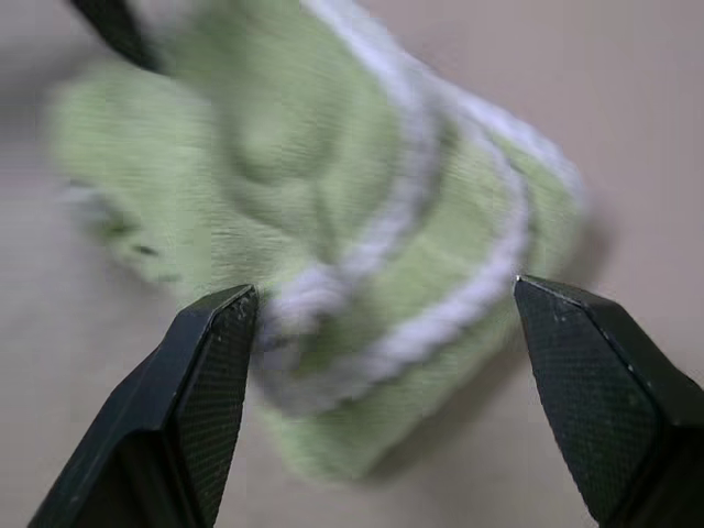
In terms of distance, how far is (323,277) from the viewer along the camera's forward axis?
106mm

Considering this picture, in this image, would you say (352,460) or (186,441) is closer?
(186,441)

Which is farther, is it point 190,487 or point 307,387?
point 307,387

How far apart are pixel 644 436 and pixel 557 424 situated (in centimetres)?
2.3

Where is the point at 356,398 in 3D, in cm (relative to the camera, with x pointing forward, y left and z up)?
(11.6, -0.3, -3.6)

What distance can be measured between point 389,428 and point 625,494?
6.5cm

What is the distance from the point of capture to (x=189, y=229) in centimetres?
10.5

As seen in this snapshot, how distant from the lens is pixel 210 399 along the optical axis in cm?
6.9

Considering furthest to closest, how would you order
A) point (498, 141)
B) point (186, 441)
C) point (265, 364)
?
point (498, 141) > point (265, 364) > point (186, 441)

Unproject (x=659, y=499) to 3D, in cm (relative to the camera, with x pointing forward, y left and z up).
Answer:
(6.0, -4.4, -3.3)

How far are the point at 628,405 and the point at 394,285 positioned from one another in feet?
0.238

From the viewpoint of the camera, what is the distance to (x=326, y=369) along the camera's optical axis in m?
0.113

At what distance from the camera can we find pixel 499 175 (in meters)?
0.141

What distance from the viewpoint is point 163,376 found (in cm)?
6.3

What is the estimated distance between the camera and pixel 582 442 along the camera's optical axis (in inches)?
2.92

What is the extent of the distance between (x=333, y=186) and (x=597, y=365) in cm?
9.0

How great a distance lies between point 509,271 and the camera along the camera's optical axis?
130 millimetres

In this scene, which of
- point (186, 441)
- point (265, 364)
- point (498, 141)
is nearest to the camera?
point (186, 441)

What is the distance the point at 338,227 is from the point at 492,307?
5.1cm

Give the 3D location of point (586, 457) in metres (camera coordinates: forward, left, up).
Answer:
(0.073, -0.041, -0.033)

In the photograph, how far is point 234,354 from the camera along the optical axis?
8.3 cm

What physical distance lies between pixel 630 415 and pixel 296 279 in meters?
0.070
